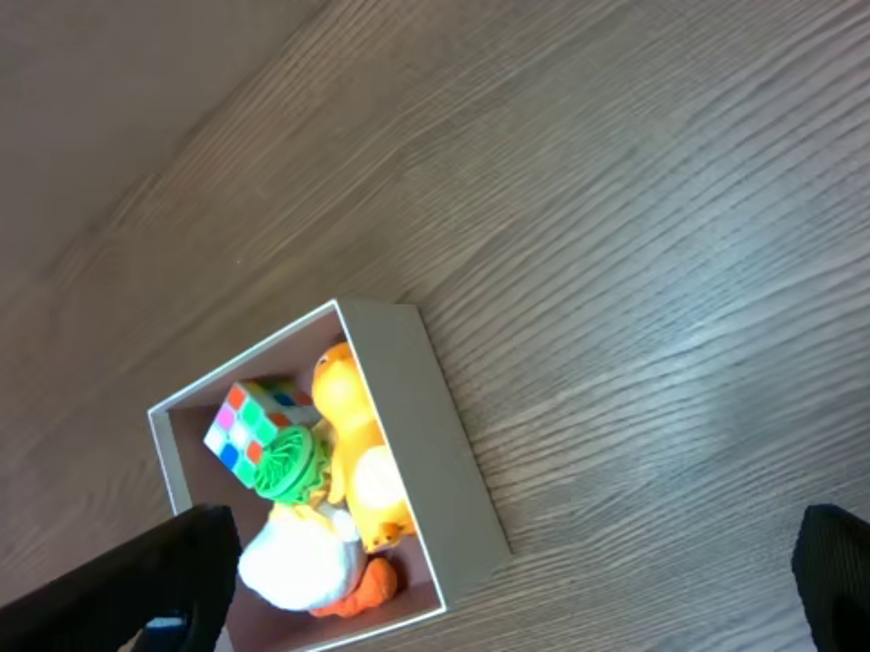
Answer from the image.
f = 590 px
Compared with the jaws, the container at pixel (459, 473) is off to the left.
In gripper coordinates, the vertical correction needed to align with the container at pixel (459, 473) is 18.3cm down.
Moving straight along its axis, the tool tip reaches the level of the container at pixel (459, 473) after 24.3cm.
